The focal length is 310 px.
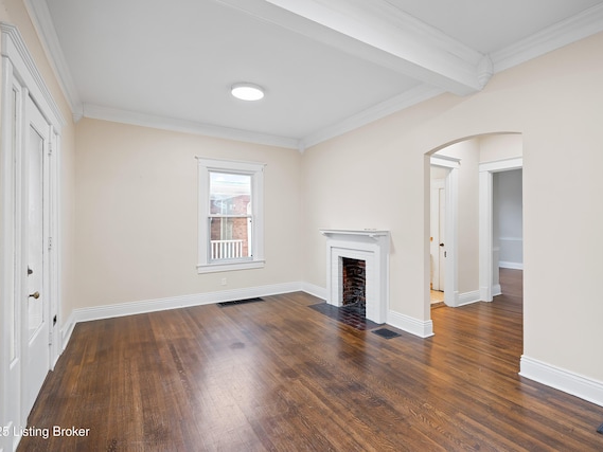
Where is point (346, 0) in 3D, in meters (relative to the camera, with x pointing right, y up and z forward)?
(0.32, 1.61, 2.21)

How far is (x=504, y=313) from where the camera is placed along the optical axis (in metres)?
4.51

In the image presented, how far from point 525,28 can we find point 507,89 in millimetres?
501

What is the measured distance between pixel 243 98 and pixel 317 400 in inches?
134

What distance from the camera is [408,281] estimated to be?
3.85 m

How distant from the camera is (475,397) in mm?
2404

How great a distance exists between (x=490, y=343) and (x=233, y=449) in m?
2.96

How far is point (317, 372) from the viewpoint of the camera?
287 cm

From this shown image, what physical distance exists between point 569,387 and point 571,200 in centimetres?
150

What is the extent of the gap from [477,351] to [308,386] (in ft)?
6.24

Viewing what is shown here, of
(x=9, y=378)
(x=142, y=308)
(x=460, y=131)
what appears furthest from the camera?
(x=142, y=308)

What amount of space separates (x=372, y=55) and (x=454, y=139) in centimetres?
142

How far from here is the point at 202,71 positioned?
331cm

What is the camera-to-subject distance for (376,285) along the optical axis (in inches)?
164

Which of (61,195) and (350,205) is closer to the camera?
(61,195)

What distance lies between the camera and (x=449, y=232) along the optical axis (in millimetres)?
4914

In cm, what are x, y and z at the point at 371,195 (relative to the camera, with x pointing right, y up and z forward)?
(102, 44, 447)

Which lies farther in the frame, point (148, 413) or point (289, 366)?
point (289, 366)

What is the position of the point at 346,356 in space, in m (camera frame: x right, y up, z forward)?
(0.46, -1.34, 3.19)

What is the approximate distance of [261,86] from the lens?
3651 mm

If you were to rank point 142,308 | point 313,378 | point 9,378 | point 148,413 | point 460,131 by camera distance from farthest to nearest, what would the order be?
point 142,308 > point 460,131 > point 313,378 > point 148,413 > point 9,378

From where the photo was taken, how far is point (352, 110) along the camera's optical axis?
14.6 ft

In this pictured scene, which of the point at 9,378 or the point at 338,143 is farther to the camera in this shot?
the point at 338,143
